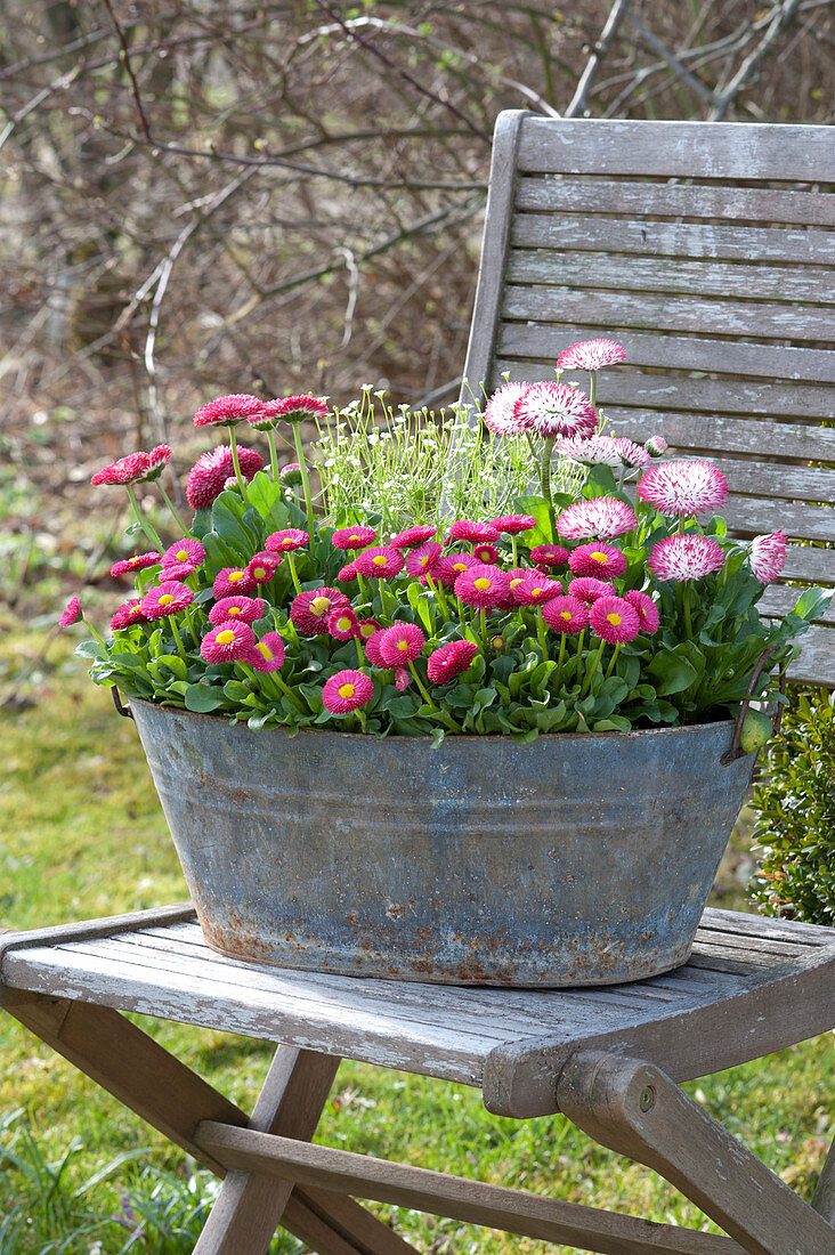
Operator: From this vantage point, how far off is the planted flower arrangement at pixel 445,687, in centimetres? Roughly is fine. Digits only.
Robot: 132
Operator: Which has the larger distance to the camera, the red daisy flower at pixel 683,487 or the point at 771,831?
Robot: point at 771,831
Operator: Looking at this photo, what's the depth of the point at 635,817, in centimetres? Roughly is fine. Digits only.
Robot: 131
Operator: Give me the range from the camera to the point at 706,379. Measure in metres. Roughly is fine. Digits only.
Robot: 1.78
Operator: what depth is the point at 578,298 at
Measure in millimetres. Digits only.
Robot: 1814
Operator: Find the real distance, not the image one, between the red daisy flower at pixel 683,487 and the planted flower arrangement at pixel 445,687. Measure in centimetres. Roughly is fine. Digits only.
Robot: 21
